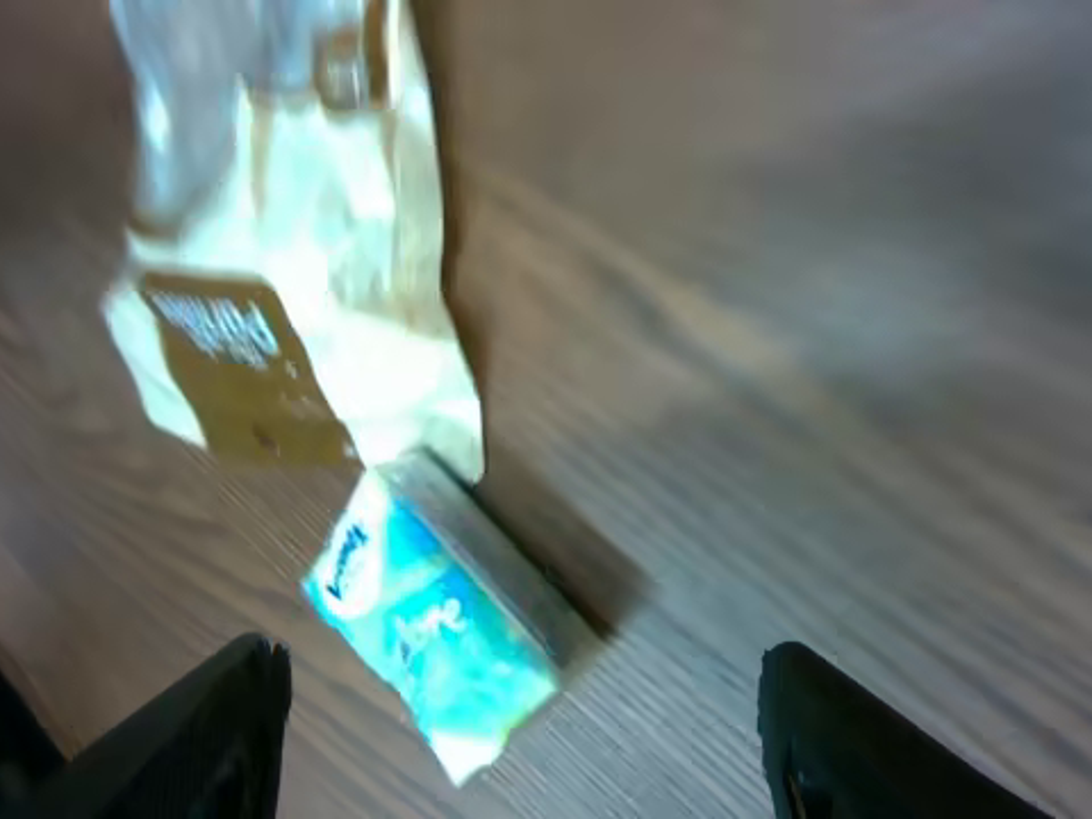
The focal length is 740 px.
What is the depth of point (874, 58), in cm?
13.9
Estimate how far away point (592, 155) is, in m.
0.17
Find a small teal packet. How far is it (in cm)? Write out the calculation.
Position in the image: (462, 644)
Edges: (344, 511), (529, 714)
Apparent size = sqrt((529 - 344)**2 + (714 - 511)**2) = 275 px
Actual size ~ 7.1 cm
Distance = focal length * actual size / apparent size = 740 * 7.1 / 275 = 19.1 cm
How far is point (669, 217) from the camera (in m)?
0.17
